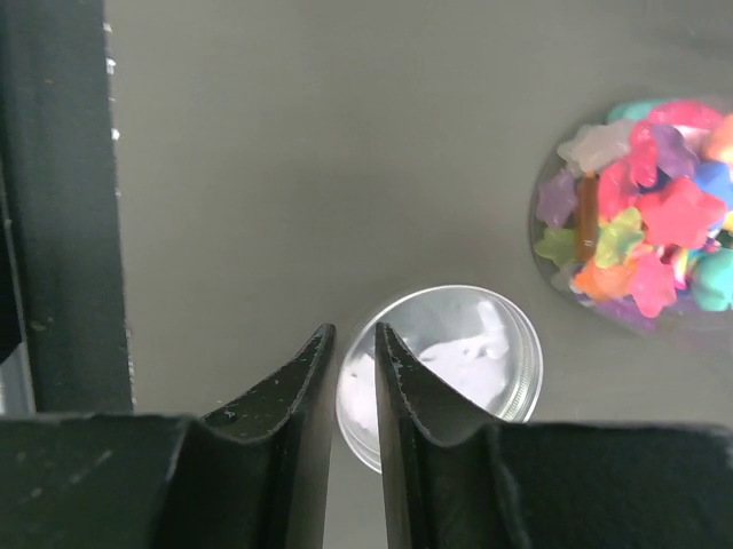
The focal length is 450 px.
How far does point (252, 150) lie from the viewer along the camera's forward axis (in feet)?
0.492

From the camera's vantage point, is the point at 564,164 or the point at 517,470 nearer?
the point at 517,470

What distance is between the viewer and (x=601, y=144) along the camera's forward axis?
15.9 centimetres

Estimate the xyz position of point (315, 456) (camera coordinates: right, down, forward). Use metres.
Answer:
(-0.011, 0.038, 0.095)

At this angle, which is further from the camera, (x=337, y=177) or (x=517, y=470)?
(x=337, y=177)

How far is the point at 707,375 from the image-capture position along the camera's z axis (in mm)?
224

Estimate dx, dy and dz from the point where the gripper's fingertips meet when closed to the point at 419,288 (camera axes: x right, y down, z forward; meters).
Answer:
(0.025, -0.016, 0.027)

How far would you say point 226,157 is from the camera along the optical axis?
0.488 feet

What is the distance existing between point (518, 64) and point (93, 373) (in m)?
0.194

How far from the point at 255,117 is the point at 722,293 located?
17.0 centimetres

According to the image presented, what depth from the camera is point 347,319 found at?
17.3 cm

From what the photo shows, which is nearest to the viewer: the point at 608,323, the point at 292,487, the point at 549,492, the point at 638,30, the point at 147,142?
the point at 549,492

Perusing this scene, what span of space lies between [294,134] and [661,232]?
0.418 feet

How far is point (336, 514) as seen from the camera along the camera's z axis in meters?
0.195

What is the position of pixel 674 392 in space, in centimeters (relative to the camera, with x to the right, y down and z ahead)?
(15.4, 5.7, 22.2)

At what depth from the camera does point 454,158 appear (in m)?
0.166

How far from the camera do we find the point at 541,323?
193 mm

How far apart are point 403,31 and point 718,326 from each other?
20.3cm

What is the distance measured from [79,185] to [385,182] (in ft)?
0.340

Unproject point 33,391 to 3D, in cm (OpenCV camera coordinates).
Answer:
(-12.3, 4.2, 16.4)

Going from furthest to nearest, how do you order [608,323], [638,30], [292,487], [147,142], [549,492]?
[608,323]
[638,30]
[147,142]
[292,487]
[549,492]

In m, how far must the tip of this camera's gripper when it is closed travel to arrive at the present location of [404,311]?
0.035

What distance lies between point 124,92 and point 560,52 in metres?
0.152

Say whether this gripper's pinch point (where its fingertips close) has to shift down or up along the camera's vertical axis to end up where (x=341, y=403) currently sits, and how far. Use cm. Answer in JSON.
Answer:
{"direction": "down", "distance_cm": 3.0}

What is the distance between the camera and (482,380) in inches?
7.64

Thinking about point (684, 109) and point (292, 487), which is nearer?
point (292, 487)

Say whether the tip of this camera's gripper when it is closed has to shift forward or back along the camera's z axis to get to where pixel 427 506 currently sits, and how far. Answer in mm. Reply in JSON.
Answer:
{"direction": "back", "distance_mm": 93}
